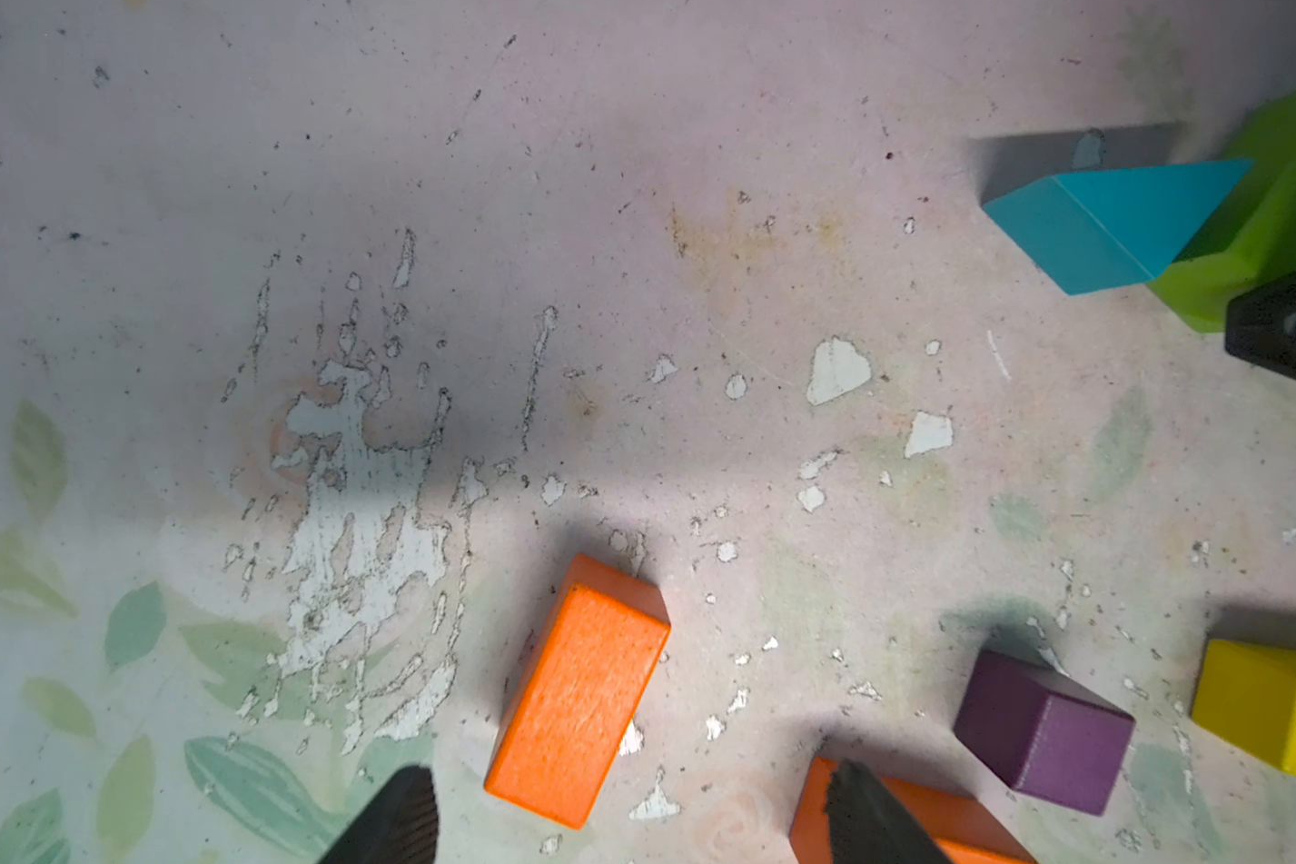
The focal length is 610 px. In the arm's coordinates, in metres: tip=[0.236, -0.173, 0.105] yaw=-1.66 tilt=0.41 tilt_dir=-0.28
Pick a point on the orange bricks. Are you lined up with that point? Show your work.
Orange bricks: at (579, 691)
Spot straight below the gripper: (614, 599)
Error right in the image ≈ -0.009 m
Error up in the image ≈ -0.023 m
Image right, in the arm's axes = (cos(yaw), sin(yaw)) = (cos(-1.66), sin(-1.66)) = (-0.089, -0.996)
Image up, in the arm's axes = (-sin(yaw), cos(yaw)) = (0.996, -0.089)
Move = error right × image right + error up × image up = -0.009 × (-0.089, -0.996) + (-0.023) × (0.996, -0.089) = (-0.022, 0.011) m
Goal = tip + move = (0.236, -0.173) + (-0.022, 0.011) = (0.214, -0.162) m
Length of the move = √((-0.022)² + 0.011²) = 0.025 m
Lined up (within 0.02 m)? 0.025 ≥ 0.02, so no
